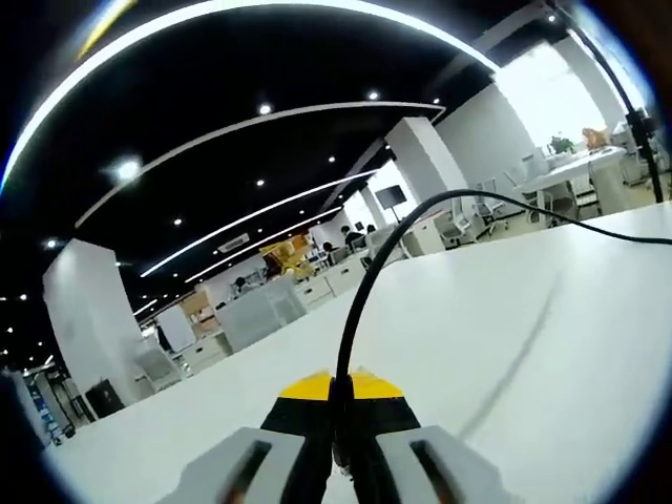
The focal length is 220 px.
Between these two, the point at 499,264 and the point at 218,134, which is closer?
the point at 499,264

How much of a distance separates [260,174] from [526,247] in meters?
4.16

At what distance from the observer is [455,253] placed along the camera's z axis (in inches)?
20.28

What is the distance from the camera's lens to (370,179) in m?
5.37

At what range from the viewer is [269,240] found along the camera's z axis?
16.941 feet

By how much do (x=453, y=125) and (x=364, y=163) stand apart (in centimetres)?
234.5

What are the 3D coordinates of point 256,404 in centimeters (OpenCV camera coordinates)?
(-11.8, 19.9, 25.7)

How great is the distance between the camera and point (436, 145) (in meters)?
3.26

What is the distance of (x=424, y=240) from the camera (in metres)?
2.50

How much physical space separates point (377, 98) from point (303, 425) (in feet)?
12.41

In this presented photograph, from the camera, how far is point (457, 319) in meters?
0.24

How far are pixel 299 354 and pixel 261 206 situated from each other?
16.689ft

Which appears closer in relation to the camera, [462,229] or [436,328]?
[436,328]

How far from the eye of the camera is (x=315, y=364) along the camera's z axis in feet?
1.04

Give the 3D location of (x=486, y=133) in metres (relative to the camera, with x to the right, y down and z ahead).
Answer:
(2.926, -2.638, 3.076)

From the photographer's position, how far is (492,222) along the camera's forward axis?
3.46m

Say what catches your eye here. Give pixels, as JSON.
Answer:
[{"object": "white table", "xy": [546, 347]}, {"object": "black data cable", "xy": [362, 284]}]

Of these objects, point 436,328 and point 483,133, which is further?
point 483,133
